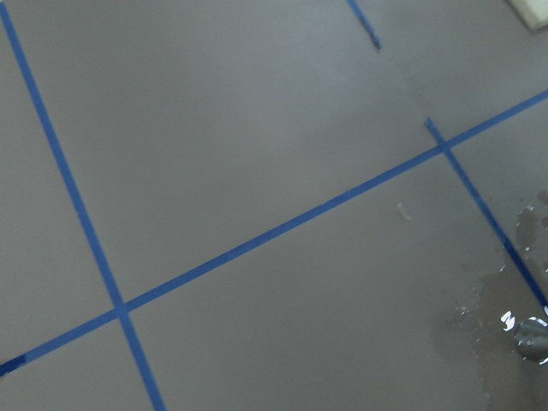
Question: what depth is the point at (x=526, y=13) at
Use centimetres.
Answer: Roughly 53.9 centimetres.

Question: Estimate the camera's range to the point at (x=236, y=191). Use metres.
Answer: Roughly 0.442 metres.

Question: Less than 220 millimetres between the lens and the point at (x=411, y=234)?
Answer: No.

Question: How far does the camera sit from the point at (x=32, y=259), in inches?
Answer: Roughly 15.8 inches.

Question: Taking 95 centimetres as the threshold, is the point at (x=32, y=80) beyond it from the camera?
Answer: No.

